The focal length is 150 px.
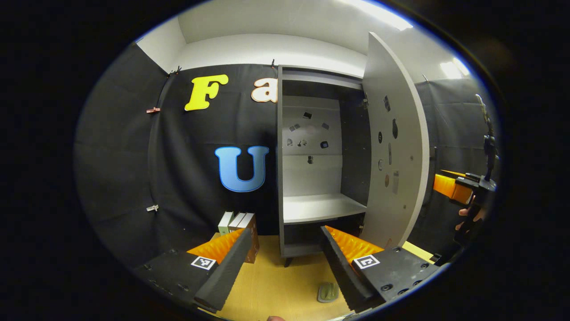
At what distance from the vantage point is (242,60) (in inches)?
31.90

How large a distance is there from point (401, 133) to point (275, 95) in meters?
0.809

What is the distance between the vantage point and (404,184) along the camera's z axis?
12.17 inches

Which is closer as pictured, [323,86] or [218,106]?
[323,86]

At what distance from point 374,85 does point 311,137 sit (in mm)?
461

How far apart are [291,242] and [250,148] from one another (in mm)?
635

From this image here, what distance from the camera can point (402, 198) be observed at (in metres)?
0.308

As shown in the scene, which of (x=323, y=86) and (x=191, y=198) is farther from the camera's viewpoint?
(x=191, y=198)

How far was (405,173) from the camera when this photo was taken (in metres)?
0.307

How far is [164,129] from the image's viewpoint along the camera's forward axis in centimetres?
62.3

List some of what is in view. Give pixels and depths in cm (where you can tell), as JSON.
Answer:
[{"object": "light wooden table", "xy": [276, 285]}, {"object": "grey cabinet", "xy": [279, 178], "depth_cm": 44.0}]

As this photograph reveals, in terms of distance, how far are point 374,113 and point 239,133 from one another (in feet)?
2.414

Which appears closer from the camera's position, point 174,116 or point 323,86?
point 323,86

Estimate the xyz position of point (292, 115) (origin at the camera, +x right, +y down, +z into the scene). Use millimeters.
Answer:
(47, -301, 752)

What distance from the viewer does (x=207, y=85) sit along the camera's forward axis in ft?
2.423

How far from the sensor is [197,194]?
2.442 feet

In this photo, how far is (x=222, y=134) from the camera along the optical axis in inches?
31.34

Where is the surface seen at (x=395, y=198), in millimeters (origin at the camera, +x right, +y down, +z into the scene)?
(354, 127, 337)
